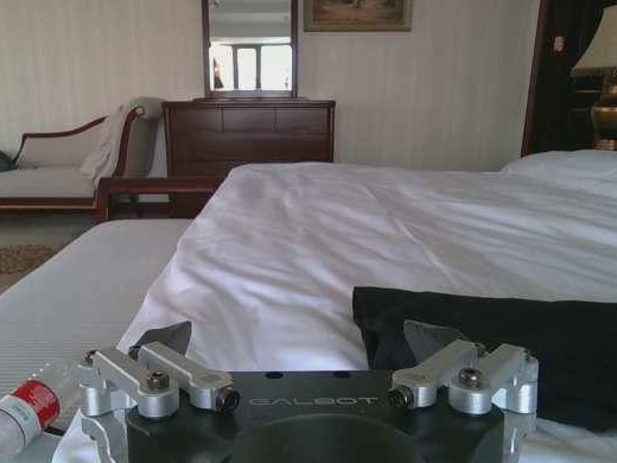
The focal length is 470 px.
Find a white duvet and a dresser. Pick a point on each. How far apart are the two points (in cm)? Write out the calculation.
White duvet: pixel (262, 273), depth ≈ 66.0 cm
Dresser: pixel (215, 137), depth ≈ 319.9 cm
Difference in the image plane ≈ 76.8 cm
Depth difference = 319.9 − 66.0 = 253.9 cm
Straight-line distance = √(difference in the image plane² + depth difference²) = √(76.8² + 253.9²) = 265.3 cm
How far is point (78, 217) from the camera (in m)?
3.616
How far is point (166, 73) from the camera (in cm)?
352.9
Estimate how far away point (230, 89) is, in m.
3.529
